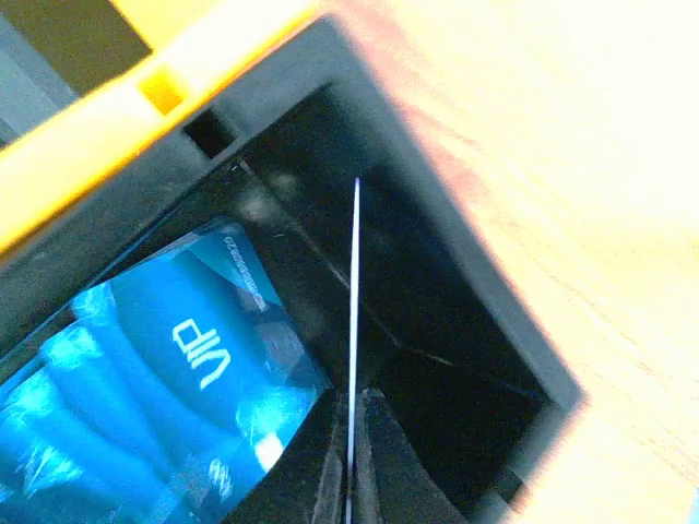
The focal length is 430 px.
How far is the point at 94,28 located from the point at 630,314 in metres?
0.305

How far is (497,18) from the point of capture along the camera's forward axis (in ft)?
0.667

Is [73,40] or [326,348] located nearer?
[73,40]

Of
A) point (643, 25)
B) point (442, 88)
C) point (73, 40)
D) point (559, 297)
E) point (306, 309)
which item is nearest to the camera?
point (73, 40)

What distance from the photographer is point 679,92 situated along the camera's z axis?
276mm

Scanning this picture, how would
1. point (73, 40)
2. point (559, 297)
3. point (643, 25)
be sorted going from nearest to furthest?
point (73, 40) → point (559, 297) → point (643, 25)

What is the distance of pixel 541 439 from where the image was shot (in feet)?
0.387

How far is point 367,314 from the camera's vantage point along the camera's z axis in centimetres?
17.8

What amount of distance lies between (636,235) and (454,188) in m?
0.146

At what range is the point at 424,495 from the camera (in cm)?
5.3

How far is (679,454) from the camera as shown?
0.297 m

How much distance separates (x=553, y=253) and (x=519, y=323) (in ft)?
0.433

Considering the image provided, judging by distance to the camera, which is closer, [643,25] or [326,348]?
[326,348]

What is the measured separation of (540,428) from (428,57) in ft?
0.503

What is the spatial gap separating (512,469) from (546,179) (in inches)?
6.27

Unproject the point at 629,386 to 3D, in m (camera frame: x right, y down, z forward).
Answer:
(0.177, 0.080, 0.266)

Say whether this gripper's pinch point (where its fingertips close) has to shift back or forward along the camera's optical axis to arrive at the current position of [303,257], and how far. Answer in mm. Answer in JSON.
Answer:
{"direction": "forward", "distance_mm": 68}

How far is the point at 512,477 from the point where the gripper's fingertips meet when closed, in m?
0.053

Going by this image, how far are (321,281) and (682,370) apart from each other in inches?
11.06

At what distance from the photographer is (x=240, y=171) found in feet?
0.499

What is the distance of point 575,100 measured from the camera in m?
0.231

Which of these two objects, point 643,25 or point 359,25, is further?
point 643,25

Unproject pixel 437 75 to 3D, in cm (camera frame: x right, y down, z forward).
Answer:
(3.9, -8.2, 18.9)

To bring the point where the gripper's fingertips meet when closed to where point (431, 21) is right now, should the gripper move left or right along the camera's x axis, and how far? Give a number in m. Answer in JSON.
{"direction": "right", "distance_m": 0.035}

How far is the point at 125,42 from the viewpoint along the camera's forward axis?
13.2 centimetres

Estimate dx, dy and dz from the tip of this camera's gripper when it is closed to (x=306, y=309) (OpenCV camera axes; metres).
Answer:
(-0.018, -0.013, 0.070)

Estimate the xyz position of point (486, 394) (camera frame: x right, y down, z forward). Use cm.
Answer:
(4.4, 4.3, 13.7)
